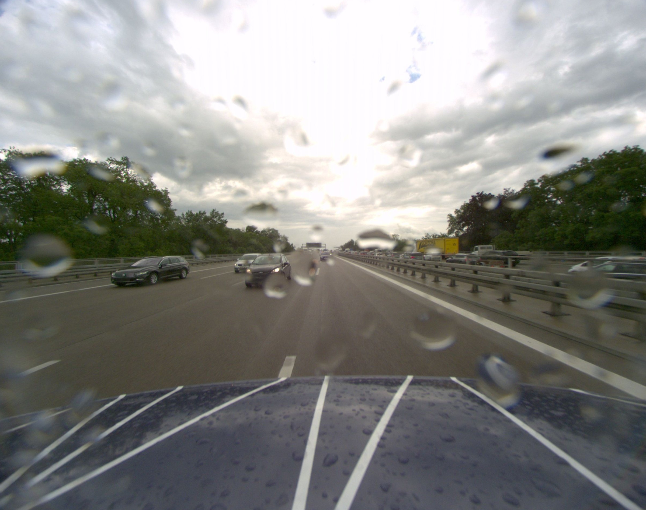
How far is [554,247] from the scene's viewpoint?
40424 millimetres

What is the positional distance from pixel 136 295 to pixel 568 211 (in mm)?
57315

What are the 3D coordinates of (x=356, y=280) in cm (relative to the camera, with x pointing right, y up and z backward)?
(172, -134, -1264)

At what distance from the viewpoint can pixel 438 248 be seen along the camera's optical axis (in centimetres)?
4689

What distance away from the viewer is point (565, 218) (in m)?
35.8

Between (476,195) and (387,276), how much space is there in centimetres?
6394

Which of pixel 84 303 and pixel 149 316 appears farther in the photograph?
pixel 84 303

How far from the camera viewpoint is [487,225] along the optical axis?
59596mm

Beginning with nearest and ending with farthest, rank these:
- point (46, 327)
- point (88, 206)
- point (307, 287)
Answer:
point (46, 327)
point (307, 287)
point (88, 206)

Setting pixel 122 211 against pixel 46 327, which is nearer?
pixel 46 327

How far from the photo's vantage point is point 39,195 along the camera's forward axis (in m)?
29.7

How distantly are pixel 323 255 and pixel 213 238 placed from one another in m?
22.7

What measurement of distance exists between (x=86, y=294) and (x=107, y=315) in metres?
5.93

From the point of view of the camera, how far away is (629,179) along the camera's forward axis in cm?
3040

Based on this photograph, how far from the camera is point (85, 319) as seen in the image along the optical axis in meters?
6.75

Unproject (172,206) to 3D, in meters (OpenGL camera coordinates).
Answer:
(-25.05, 8.14, -41.30)

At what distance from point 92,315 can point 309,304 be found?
621 cm

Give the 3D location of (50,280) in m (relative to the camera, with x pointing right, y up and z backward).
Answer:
(-17.74, -1.65, -16.33)

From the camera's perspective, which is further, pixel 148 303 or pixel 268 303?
pixel 148 303

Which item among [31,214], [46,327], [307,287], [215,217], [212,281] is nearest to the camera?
[46,327]

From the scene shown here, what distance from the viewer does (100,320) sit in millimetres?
6574

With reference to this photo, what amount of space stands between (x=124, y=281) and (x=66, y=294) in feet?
6.90

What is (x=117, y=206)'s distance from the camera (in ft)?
101
